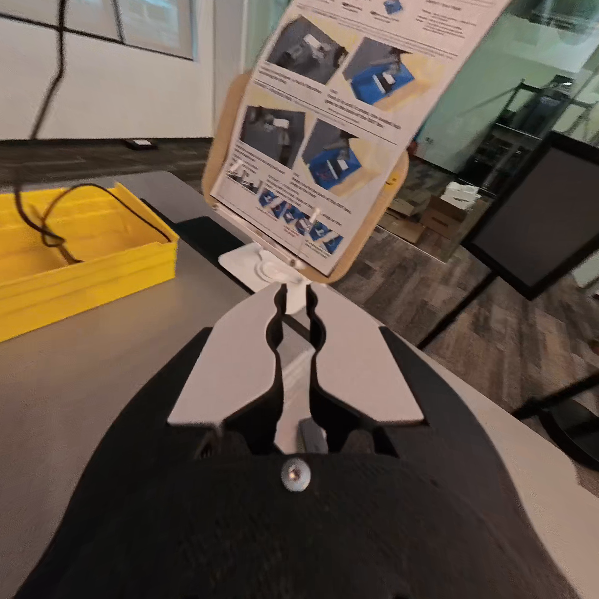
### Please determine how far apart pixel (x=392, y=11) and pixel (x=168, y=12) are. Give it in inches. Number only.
128.7

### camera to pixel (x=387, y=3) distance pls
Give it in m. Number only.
0.348

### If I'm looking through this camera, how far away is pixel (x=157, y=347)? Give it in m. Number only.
0.401

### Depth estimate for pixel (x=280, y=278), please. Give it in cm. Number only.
58.0

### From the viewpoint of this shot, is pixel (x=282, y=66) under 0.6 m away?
yes

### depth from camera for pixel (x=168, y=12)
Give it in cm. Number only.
231.3

